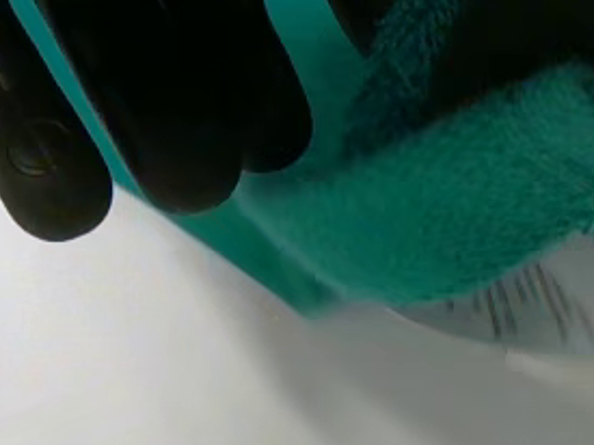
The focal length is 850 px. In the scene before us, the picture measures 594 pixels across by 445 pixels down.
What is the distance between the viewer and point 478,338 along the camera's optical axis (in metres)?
0.18

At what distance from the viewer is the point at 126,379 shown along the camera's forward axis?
23.5cm

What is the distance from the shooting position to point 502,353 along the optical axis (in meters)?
0.18

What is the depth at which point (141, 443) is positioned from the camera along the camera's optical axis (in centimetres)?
22.6

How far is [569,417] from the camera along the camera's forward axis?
0.17 meters

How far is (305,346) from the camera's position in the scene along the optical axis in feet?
0.68

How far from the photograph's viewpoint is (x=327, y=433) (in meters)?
0.20

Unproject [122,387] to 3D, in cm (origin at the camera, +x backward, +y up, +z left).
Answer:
(-23.5, -4.6, 4.9)

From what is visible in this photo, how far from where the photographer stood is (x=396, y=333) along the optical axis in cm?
19.4

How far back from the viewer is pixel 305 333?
8.13 inches

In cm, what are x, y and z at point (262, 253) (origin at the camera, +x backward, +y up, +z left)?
(-21.8, -0.8, 0.9)

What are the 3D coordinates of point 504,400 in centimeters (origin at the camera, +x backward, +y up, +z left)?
(-17.7, -3.7, -4.3)
